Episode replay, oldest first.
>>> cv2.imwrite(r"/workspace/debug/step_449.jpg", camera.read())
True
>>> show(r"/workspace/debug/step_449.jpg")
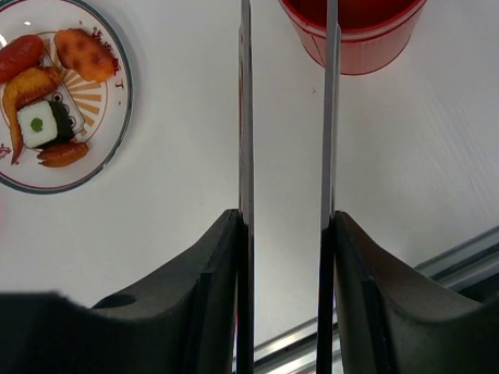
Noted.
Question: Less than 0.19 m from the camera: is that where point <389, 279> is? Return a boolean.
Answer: true

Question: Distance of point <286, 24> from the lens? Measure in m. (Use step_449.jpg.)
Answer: 0.386

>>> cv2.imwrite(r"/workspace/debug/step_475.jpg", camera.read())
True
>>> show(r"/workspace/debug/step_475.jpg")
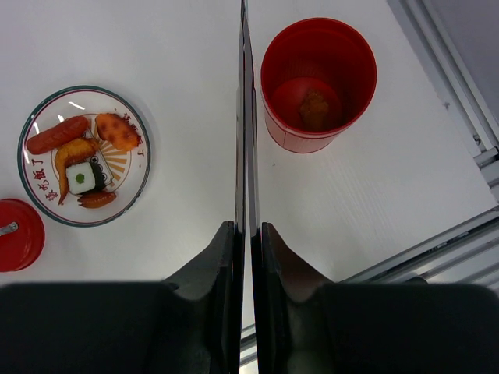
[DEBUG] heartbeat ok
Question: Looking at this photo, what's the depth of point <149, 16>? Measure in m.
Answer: 0.437

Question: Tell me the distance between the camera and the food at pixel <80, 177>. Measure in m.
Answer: 0.422

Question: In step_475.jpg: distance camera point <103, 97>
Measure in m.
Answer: 0.428

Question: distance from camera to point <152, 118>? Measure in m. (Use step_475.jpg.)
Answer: 0.439

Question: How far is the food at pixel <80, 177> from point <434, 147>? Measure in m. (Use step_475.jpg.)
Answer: 0.487

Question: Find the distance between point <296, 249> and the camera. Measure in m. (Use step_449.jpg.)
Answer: 0.408

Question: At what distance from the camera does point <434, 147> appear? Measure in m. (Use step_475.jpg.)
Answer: 0.408

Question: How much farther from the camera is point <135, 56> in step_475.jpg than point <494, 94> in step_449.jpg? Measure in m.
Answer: 0.091

